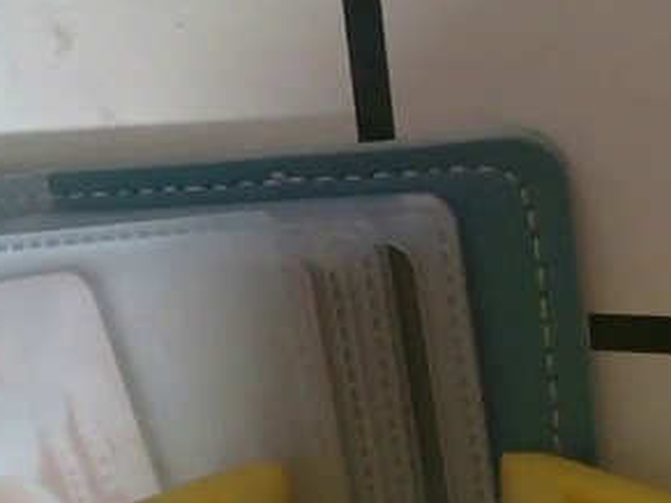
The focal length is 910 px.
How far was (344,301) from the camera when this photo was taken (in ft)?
0.316

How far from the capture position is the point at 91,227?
10.2cm

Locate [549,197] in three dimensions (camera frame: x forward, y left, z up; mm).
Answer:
(86, -20, 5)

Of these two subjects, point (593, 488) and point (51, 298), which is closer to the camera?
point (593, 488)

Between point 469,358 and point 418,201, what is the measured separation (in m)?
0.017

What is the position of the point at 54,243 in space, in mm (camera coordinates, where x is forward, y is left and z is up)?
(103, 31, 1)

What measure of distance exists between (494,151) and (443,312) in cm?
1.8

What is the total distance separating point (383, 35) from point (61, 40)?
0.038 meters

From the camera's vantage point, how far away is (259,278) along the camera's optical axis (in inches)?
3.85

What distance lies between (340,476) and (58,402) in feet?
0.106

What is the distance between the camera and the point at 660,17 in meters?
0.077

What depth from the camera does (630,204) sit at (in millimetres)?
84

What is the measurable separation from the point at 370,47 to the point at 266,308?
30 mm

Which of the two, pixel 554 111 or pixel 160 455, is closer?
pixel 554 111

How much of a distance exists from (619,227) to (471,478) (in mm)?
32

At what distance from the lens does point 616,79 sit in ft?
0.263

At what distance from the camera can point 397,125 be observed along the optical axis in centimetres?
8.9

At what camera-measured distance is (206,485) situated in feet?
0.282

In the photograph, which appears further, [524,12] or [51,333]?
[51,333]

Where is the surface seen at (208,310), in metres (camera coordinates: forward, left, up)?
(0.101, 0.014, -0.006)

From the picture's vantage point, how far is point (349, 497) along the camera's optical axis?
10.4cm
